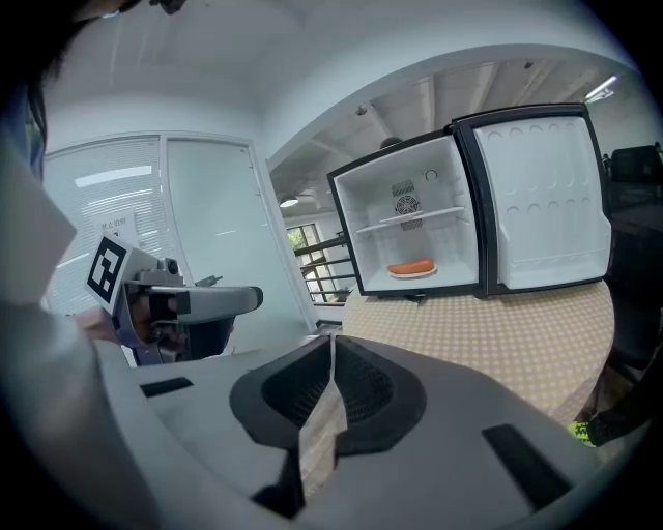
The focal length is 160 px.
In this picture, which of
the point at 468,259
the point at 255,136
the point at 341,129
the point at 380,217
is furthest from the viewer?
the point at 341,129

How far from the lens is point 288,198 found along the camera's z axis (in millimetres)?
3919

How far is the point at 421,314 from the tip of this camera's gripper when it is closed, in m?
0.43

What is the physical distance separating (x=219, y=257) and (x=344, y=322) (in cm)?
123.6

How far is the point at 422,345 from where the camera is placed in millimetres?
315

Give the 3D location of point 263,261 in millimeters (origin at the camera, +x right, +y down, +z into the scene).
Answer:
(-713, 14, 1553)

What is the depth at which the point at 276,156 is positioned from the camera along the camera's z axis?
165.4 cm

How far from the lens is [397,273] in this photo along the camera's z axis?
1.864 ft

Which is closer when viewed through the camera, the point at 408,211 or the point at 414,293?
the point at 414,293

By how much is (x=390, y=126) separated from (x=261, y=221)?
4.01 m

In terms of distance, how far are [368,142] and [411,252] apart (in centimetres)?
396.9

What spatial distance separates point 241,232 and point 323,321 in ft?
4.62

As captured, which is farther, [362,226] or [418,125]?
[418,125]

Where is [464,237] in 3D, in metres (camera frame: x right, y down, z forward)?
(0.437, -0.074, 0.423)

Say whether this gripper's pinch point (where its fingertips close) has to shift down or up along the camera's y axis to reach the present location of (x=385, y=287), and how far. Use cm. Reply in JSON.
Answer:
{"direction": "down", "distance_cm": 4.5}

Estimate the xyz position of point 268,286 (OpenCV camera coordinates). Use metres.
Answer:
(-0.661, 0.274, 1.558)

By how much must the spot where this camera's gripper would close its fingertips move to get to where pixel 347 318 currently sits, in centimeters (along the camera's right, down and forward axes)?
(6.3, 16.0, 44.3)

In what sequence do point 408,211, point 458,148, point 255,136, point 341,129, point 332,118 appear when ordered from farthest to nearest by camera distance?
point 341,129
point 255,136
point 332,118
point 408,211
point 458,148

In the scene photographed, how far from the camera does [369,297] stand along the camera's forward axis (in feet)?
2.11

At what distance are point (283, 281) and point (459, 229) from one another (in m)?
1.65

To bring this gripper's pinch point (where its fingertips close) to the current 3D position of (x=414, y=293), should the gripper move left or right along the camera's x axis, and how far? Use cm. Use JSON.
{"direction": "right", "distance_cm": 28.4}

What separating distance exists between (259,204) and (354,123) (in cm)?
295.3

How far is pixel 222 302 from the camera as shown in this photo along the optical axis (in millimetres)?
120

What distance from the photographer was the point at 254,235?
4.927 feet

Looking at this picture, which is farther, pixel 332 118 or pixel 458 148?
pixel 332 118

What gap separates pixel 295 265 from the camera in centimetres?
183.0

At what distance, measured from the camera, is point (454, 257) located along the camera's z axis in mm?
539
